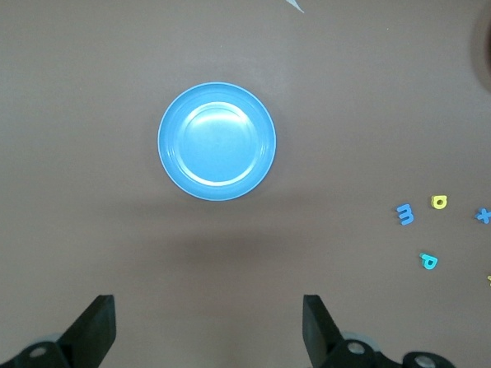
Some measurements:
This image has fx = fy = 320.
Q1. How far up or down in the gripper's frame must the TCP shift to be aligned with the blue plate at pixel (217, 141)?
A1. Up by 9.7 cm.

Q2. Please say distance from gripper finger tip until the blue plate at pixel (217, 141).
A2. Approximately 40.9 cm.

